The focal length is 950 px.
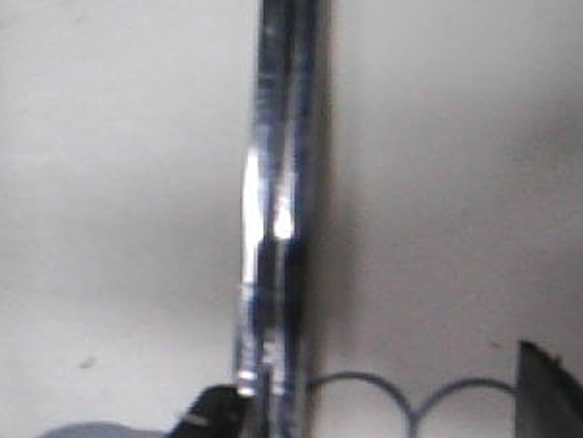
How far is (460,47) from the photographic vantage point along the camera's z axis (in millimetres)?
146

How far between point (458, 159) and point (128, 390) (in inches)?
2.67

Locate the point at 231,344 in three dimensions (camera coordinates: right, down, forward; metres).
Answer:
(-0.010, 0.021, 0.162)

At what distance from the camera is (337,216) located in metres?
0.155

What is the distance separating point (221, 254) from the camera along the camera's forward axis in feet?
0.519

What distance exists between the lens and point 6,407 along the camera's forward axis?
168 millimetres

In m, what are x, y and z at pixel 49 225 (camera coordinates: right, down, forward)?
(-0.039, 0.001, 0.160)

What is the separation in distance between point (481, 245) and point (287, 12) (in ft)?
0.158

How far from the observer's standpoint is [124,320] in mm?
163

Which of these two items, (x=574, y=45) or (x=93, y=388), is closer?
(x=574, y=45)

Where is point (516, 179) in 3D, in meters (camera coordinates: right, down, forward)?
(0.036, -0.006, 0.150)

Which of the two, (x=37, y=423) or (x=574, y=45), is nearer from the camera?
(x=574, y=45)

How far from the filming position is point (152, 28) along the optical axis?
0.151 m

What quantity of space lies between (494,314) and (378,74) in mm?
44

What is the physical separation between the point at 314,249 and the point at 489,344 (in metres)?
0.033

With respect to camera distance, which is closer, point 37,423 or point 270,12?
point 270,12

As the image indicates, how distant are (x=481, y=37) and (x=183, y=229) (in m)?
0.057

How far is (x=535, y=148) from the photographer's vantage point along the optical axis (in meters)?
0.148

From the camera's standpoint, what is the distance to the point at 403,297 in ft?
0.514

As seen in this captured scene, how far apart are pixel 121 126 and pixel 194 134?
12 millimetres

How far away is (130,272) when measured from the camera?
0.161 m
